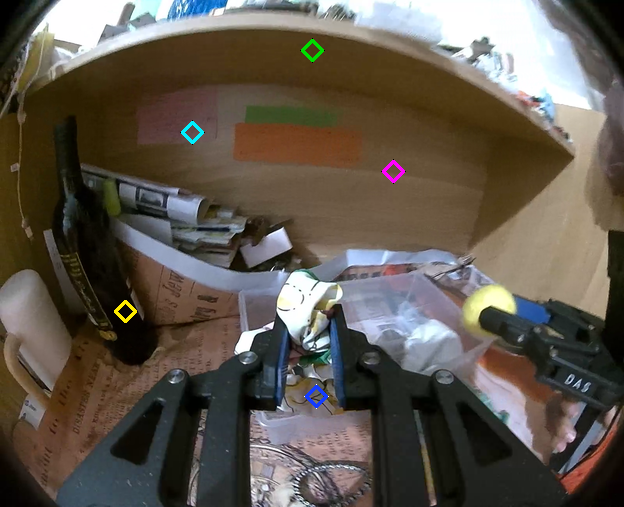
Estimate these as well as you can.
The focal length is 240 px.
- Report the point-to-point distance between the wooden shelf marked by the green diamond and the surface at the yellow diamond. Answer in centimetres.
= 32.5
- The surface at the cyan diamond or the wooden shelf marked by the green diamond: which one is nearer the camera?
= wooden shelf marked by the green diamond
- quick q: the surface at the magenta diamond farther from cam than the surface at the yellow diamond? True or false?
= True.
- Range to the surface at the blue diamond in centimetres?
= 11.5
